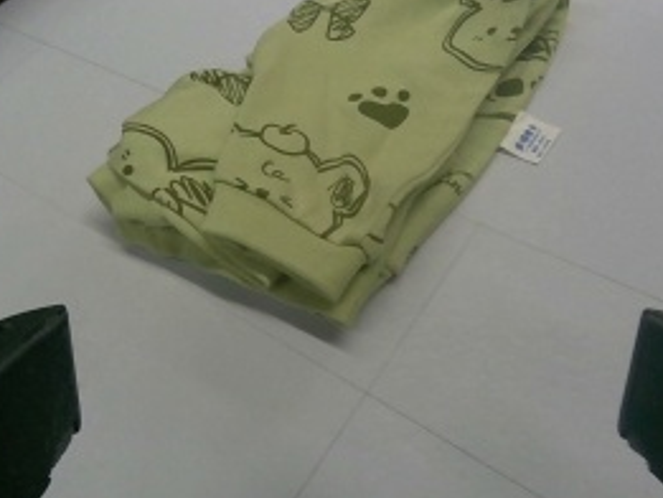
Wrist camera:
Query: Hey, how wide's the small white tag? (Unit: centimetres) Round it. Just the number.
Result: 2
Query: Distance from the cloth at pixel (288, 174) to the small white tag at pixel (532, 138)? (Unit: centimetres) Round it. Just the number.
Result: 12
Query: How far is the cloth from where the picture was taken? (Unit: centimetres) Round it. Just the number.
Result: 23
